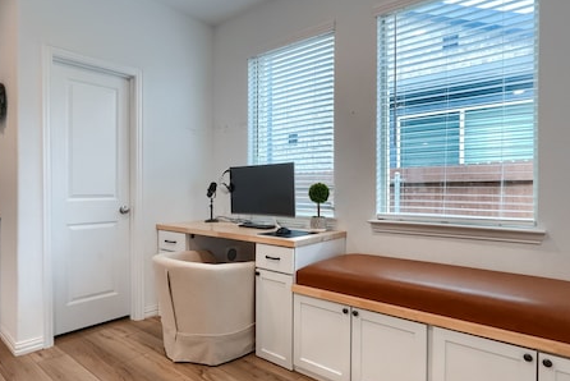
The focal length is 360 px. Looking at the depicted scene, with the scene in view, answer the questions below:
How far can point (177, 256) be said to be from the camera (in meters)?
2.61

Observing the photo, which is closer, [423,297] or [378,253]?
[423,297]

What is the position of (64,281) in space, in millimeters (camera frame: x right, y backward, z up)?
(-1698, -2645, -704)

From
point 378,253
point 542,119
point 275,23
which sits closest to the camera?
point 542,119

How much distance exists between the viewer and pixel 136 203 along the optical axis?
3.02 m

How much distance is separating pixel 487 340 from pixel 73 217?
2787mm

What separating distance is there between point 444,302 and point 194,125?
2.73 m

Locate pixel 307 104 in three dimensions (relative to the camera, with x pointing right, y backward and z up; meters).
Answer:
(0.18, -3.04, 0.73)

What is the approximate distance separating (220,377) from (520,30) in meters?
2.66

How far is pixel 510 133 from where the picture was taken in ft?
7.00

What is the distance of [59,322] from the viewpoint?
8.57 ft

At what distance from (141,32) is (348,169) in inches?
84.3

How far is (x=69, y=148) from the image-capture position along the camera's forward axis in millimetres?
2667

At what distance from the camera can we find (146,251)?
3080 mm

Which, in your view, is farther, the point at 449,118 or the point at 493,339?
the point at 449,118

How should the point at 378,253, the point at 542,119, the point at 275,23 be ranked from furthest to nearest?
the point at 275,23 → the point at 378,253 → the point at 542,119

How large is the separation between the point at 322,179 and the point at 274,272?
37.6 inches

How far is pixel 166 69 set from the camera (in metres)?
3.27

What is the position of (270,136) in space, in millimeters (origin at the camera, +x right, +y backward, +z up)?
(-144, -3330, 503)

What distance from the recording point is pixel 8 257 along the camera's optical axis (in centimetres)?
246

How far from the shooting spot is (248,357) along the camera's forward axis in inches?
94.7

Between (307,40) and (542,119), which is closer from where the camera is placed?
(542,119)

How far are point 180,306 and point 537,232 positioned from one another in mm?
2107
